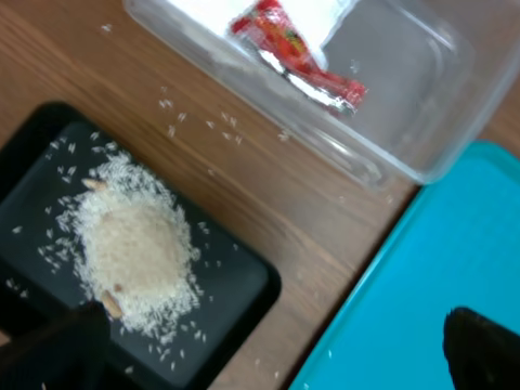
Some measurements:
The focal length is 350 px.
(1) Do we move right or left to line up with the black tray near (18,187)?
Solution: left
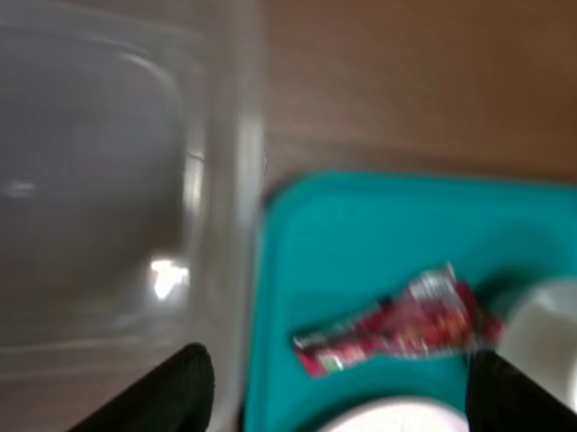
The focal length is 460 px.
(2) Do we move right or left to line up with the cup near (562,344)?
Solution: right
